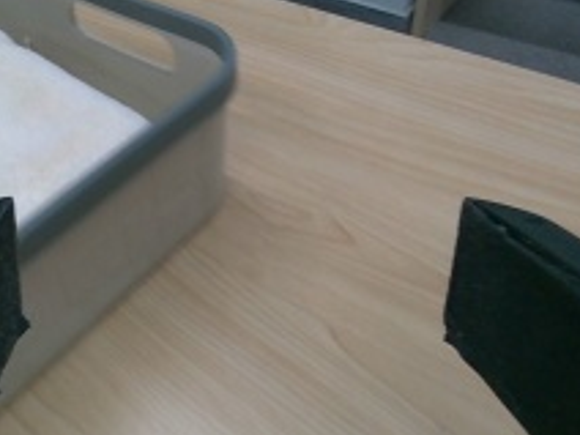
Estimate depth: the surface at 310,58. Give it in cm.
41.0 cm
Which is further into the scene, the surface at 365,17 or the surface at 326,335?
the surface at 365,17
How far away from the viewer does the surface at 64,121 sit (cm)?
26.8 cm
From where this photo was taken, how far away is the surface at 67,239 (cm)?
20.6 cm
Is distance camera to the surface at 493,242 smaller than 20 cm? (yes/no)
yes
The surface at 329,99 is how far from the camera (cm)?
37.8 cm
